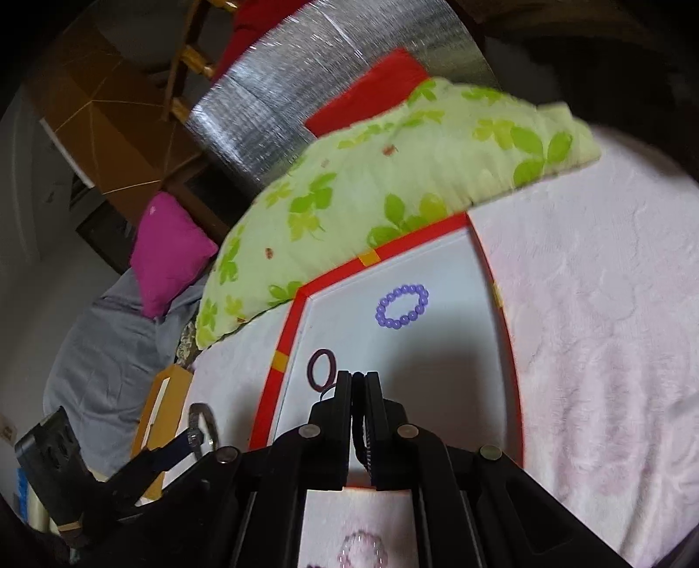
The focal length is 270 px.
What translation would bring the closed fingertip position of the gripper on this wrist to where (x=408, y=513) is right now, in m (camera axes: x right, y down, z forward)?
(0.039, 0.117, 0.025)

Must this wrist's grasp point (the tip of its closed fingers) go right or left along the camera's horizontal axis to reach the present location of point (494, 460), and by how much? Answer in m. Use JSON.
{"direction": "right", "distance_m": 0.039}

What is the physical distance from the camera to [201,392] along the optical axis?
19.49 inches

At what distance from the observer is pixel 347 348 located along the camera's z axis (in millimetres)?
296

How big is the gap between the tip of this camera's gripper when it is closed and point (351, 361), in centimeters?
15.2

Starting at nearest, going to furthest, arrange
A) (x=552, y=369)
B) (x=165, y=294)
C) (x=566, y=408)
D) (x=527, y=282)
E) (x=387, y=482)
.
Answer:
(x=387, y=482)
(x=566, y=408)
(x=552, y=369)
(x=527, y=282)
(x=165, y=294)

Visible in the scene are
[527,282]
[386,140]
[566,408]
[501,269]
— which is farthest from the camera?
[386,140]

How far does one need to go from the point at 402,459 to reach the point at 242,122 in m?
1.062

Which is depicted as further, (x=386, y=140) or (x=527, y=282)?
(x=386, y=140)

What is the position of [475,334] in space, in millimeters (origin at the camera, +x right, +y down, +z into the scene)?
(104, 22, 212)

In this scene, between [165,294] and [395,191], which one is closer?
[395,191]

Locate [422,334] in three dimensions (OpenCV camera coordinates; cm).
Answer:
(6.4, 2.5, 24.6)

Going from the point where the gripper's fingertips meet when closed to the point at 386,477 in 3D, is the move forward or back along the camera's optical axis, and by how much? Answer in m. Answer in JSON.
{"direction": "back", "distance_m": 0.063}

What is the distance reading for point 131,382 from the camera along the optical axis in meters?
0.609

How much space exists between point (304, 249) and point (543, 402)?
0.367m

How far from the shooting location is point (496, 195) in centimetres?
29.2

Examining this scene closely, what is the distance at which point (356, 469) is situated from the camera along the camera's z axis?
0.647 ft

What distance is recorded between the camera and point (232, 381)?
1.404ft

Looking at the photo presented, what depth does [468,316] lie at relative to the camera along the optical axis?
8.89 inches

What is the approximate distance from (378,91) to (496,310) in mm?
724

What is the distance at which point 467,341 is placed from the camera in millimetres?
213

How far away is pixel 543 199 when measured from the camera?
24.8cm

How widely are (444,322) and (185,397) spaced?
0.630m

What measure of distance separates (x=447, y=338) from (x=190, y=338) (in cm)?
67.6

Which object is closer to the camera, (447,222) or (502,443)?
(502,443)

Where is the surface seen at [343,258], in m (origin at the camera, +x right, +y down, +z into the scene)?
(-0.015, -0.072, 0.387)

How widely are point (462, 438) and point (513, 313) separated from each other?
0.114 metres
